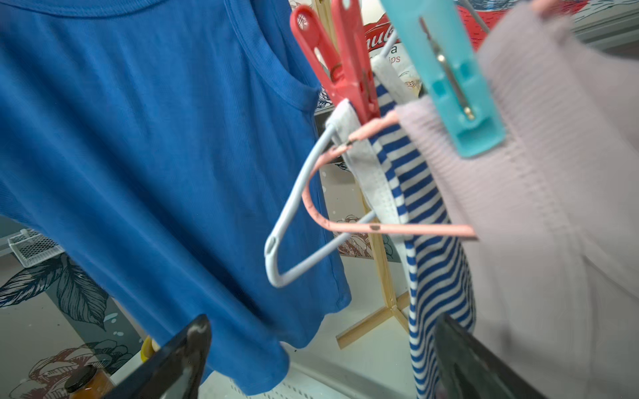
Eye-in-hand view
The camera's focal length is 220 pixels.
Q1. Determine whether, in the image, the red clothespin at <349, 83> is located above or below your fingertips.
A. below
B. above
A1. B.

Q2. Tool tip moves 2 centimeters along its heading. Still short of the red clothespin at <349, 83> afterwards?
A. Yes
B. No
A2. A.

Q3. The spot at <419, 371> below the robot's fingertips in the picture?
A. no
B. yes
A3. B.

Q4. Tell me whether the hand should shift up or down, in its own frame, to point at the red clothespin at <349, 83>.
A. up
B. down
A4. A.

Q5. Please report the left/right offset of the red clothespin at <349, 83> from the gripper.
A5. Right by 12 millimeters

